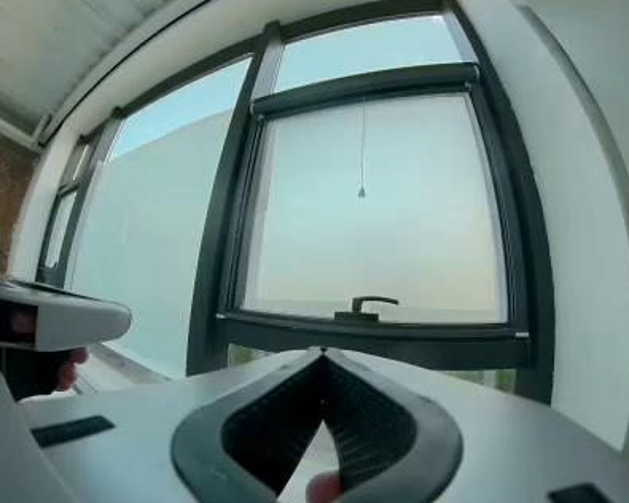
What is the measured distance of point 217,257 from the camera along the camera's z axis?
2.387 feet

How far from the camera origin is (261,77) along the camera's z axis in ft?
2.949

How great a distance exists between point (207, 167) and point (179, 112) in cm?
69.6

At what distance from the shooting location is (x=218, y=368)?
0.692 m

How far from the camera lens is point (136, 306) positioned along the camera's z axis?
987 mm

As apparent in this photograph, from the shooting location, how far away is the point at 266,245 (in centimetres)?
79.6

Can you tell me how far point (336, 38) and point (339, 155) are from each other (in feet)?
2.557

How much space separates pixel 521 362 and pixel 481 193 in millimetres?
459

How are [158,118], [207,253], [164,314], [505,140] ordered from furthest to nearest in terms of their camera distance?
[158,118], [164,314], [207,253], [505,140]

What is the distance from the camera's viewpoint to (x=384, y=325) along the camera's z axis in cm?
56.5

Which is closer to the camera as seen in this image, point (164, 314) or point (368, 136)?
point (368, 136)

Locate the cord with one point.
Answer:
(362,191)

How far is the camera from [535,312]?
1.335ft

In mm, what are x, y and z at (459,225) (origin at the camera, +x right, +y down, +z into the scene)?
(402, -68, 601)

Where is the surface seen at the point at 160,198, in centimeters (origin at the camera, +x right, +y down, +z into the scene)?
(-77.7, -25.5, 107.4)

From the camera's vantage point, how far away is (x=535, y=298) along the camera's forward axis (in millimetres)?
410

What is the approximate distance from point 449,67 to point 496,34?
0.186 m

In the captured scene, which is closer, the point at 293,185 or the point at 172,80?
the point at 293,185
